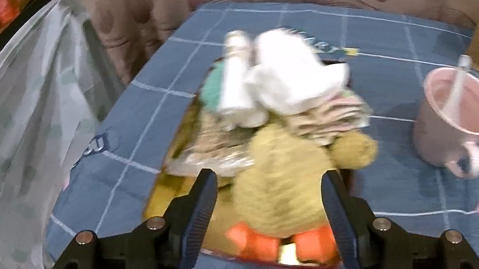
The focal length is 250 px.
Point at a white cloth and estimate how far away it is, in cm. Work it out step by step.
Position in the image: (289, 80)
Endpoints: (256, 56), (328, 99)
Span in the image = √((328 − 256)² + (99 − 56)²) = 84 px
Actual span ≈ 7.0 cm
Depth = focal length × actual span ÷ span in the image = 250 × 7.0 ÷ 84 = 20.8 cm
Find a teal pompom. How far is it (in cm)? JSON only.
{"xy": [210, 94], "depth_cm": 26.7}
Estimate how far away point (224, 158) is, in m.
0.203
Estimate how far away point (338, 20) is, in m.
0.452
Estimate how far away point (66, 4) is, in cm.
51.5
